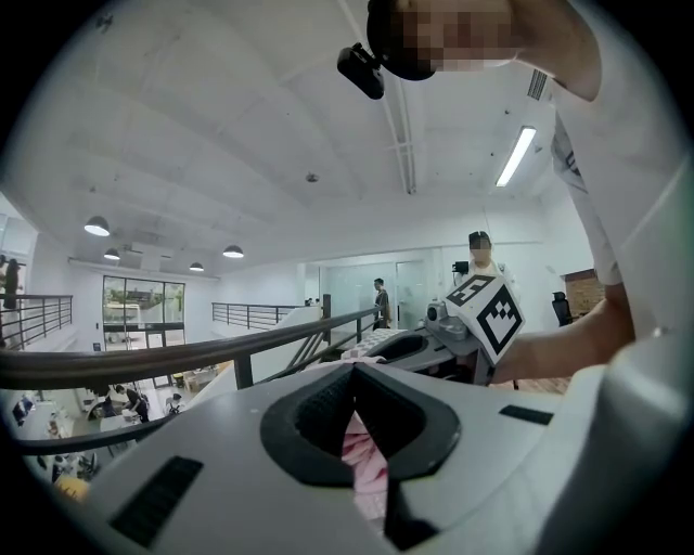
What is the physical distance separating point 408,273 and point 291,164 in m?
3.782

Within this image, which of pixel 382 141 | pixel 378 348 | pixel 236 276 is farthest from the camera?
pixel 236 276

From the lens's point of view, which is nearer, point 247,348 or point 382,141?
point 247,348

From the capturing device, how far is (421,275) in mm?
4257

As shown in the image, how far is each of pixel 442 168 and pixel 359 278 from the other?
3.384 metres

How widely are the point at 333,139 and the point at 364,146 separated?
1.655 ft

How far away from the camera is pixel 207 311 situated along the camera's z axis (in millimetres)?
4642

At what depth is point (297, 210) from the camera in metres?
3.859

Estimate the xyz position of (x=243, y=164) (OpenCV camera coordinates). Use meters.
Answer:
(-1.853, -2.032, 2.265)

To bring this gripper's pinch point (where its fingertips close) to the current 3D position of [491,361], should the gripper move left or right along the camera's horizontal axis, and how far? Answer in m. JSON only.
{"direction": "right", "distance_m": 0.121}

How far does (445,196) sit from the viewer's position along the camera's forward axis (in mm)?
2870

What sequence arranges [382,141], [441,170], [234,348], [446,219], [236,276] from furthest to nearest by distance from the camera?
[236,276], [446,219], [441,170], [382,141], [234,348]

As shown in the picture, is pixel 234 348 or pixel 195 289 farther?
pixel 195 289

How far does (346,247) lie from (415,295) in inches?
91.30

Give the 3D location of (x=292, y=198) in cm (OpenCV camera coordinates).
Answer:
(-126.0, -180.3, 338.3)

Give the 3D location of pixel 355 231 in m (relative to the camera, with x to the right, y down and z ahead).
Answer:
(0.149, -1.023, 3.459)

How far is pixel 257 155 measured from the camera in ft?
7.153

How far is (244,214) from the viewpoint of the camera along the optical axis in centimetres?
355.0

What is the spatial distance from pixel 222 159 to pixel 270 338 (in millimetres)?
3266

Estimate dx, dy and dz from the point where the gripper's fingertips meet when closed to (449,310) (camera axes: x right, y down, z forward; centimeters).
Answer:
(10.9, -1.6, 6.2)

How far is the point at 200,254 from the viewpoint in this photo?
4.461 m

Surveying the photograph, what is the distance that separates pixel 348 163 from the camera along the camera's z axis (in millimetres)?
2533

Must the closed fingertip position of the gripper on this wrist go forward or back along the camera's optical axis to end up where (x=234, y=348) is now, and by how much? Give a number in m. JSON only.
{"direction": "forward", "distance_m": 0.388}

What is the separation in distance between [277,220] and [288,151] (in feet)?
7.363

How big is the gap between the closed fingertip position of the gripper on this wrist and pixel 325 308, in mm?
3548

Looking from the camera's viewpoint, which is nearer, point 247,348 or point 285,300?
point 247,348

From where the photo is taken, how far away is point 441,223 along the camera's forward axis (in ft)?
9.505
